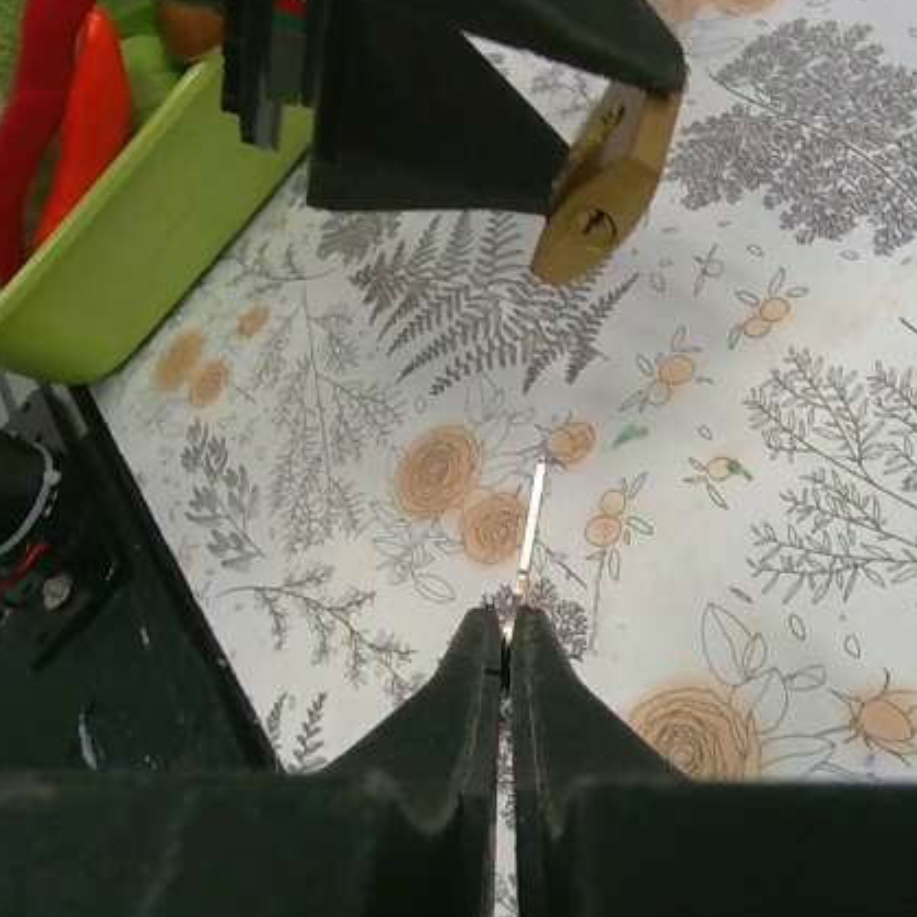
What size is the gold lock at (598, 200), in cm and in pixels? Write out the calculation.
True size ≈ 4.7 cm
Edge pixels: (560, 282), (649, 94)
Apparent size = √((649 − 560)² + (282 − 94)²) = 208 px
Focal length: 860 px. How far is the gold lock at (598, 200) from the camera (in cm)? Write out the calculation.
Distance from the camera = focal length × true size / apparent size = 860 × 4.7 / 208 = 19.4 cm
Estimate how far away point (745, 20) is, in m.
0.346
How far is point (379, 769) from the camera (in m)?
0.081
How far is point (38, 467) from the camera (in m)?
0.447
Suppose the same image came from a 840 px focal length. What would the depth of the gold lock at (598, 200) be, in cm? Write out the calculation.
Distance from the camera = focal length × true size / apparent size = 840 × 4.7 / 208 = 19.0 cm
